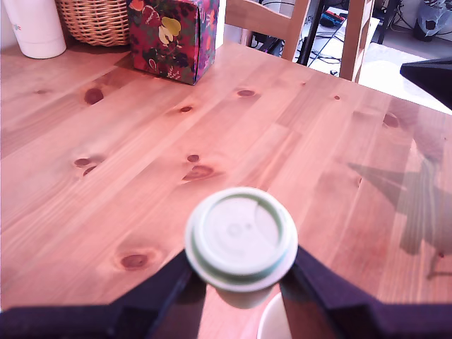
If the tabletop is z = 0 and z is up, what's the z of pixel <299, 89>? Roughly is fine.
About 0 inches
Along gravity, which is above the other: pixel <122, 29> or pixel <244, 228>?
Pixel <244, 228>
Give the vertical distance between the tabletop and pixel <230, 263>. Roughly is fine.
About 8 inches
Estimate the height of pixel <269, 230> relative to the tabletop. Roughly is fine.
About 8 inches
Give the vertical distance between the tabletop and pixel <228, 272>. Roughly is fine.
About 8 inches
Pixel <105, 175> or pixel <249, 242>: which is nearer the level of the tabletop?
Pixel <105, 175>
